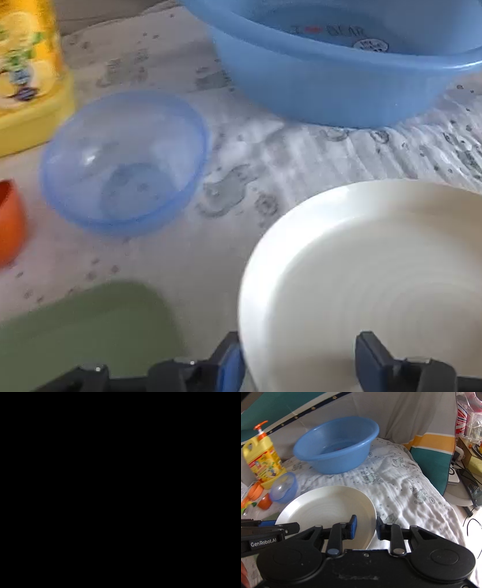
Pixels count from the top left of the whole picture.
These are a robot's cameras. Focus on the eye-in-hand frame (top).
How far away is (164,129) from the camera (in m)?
0.32

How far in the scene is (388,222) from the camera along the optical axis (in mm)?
202

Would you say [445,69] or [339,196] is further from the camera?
[445,69]

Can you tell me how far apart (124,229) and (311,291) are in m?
0.12

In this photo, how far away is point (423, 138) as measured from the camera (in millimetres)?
309

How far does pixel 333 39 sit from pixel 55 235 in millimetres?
307

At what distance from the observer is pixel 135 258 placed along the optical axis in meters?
0.26

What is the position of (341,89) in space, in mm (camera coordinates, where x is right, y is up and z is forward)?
(64, 71, 272)

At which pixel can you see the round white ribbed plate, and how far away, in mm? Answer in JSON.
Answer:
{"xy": [417, 289], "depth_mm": 176}

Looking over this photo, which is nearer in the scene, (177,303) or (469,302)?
(469,302)

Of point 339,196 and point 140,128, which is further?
point 140,128

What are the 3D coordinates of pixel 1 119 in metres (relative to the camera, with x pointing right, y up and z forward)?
(-0.192, 0.064, 0.299)

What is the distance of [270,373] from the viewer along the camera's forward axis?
15.0 centimetres

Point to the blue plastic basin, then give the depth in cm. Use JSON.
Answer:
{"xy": [341, 17], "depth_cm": 42.1}

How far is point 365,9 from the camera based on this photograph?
0.42 m

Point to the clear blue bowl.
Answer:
(123,162)

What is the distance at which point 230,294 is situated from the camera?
0.779ft

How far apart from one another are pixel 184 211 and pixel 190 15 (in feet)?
0.72

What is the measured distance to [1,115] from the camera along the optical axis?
0.30 metres

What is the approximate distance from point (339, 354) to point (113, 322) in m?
0.13
